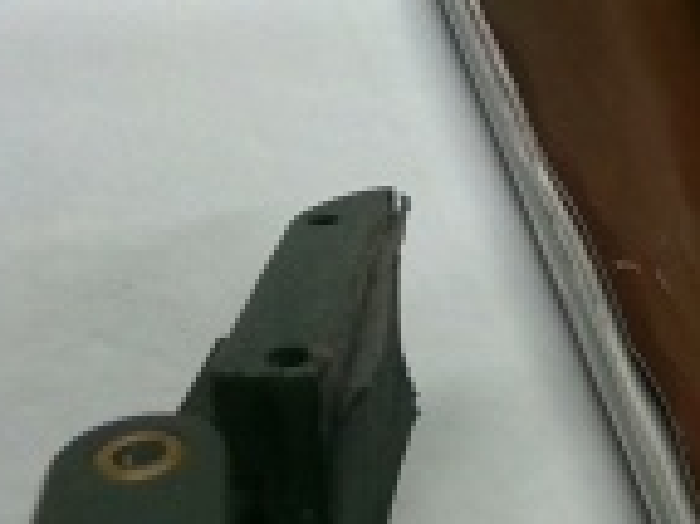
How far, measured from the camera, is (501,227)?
0.15 m

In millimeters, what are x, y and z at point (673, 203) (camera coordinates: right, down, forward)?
(48, -9, 154)

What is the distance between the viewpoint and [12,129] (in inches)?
5.43

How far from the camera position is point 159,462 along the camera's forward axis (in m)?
0.07

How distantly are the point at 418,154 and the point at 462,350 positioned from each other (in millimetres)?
31

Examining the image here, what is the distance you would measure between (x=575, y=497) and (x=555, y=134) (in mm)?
53

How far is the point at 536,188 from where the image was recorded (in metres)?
0.15

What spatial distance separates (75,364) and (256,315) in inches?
2.02

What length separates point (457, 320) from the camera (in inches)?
5.52

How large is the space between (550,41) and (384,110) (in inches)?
1.20

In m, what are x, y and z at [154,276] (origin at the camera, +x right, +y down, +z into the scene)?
(-0.023, 0.002, 0.133)

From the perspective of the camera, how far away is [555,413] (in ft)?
0.45

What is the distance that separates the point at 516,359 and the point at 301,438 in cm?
7.2

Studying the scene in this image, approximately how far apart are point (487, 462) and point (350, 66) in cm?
6.2

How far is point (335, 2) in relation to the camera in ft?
0.54

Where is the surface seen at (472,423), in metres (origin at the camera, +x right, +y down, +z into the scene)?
(0.016, 0.020, 0.133)

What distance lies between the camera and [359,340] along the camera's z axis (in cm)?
8.2

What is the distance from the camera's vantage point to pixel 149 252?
134 mm
